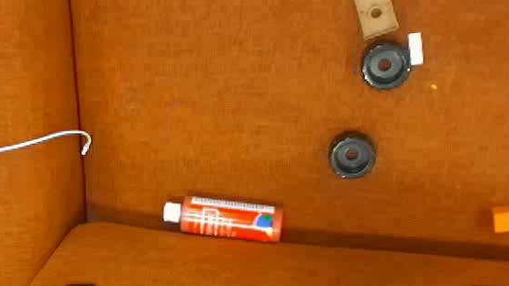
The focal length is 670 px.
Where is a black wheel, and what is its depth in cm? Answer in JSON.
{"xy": [352, 155], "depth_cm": 90.4}
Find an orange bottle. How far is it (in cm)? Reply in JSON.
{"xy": [228, 218], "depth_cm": 95.8}
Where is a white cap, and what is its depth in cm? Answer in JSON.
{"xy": [171, 212], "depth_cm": 98.8}
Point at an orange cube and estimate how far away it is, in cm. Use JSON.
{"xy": [505, 218], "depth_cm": 88.6}
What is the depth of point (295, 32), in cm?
87.7
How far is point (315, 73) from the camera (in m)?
0.89
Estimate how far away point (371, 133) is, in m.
0.90
